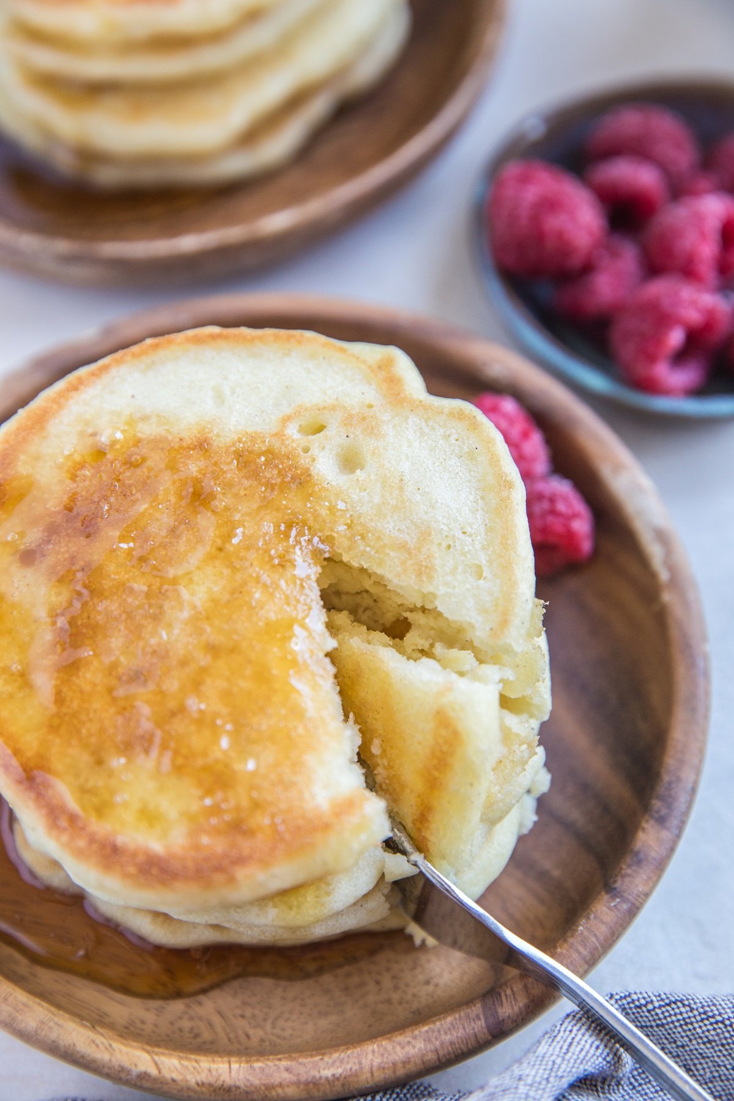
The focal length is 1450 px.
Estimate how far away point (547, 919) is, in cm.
20.6
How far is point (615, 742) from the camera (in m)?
0.217
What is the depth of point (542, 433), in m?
0.233
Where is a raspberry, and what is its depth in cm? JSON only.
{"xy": [542, 220], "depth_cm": 25.1}
